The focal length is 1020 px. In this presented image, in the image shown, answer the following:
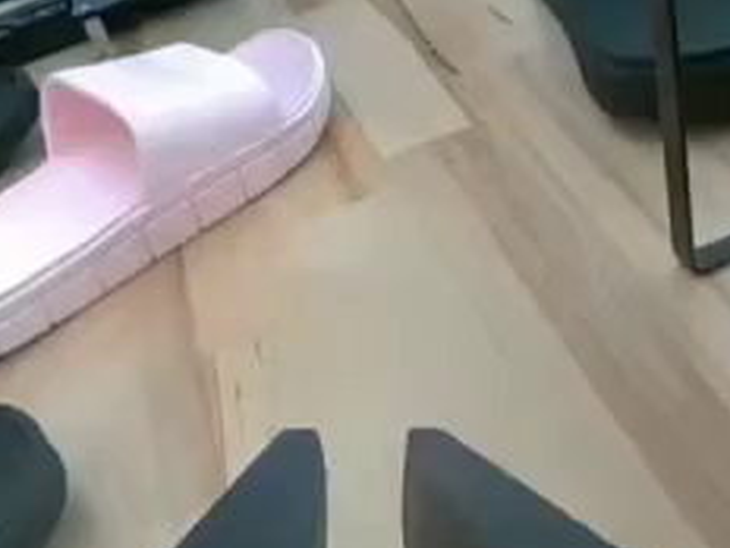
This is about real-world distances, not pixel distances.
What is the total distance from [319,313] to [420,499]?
26.6 cm

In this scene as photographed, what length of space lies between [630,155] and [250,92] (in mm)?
160

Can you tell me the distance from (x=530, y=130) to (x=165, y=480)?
21.2 centimetres

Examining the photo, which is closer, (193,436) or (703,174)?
(193,436)

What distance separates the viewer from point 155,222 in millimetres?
421

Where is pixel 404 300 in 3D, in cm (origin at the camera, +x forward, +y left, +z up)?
(35.6, -1.3, -0.9)

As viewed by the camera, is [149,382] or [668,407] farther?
[149,382]

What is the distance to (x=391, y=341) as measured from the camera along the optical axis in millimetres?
338

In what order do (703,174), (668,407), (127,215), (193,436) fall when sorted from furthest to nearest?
(127,215)
(703,174)
(193,436)
(668,407)

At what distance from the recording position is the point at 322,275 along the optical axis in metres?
0.381

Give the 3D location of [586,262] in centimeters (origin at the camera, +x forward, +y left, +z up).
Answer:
(34.5, -7.2, 0.3)

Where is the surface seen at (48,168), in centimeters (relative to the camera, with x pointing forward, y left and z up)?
(46.3, 14.7, 4.9)

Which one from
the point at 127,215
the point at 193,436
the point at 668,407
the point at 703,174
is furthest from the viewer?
the point at 127,215

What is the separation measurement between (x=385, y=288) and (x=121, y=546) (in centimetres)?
12.9

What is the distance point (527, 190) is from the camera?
1.281 ft

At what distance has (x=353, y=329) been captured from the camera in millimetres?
349

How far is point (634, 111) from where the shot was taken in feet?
1.300

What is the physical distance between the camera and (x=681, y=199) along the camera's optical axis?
318 millimetres

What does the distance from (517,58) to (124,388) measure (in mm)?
246

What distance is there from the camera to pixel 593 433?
0.284 metres

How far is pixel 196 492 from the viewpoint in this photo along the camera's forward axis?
305 mm

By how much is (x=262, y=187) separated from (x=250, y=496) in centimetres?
36.7

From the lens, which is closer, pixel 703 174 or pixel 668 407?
pixel 668 407
